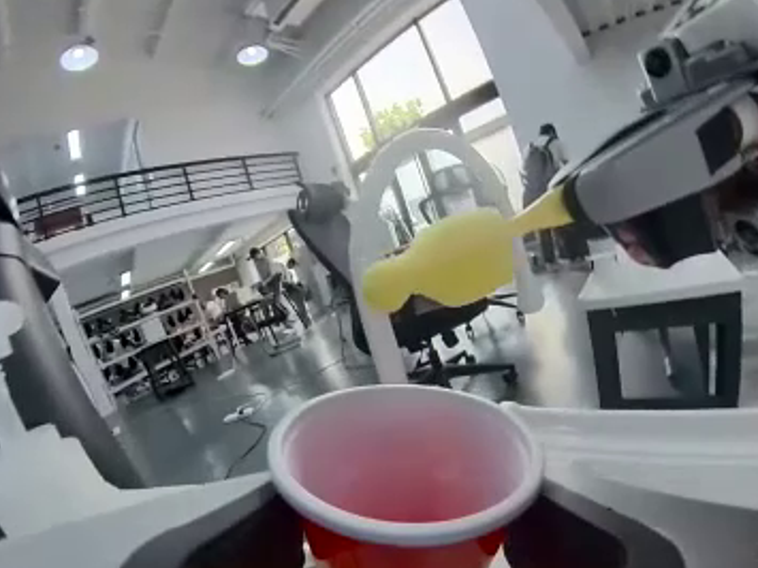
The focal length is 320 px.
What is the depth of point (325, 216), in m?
1.347
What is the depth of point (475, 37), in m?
3.598
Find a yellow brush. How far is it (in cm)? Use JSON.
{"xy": [458, 263], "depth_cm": 10.6}
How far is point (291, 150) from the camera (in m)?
5.859
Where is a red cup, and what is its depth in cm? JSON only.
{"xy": [404, 483], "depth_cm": 11.0}
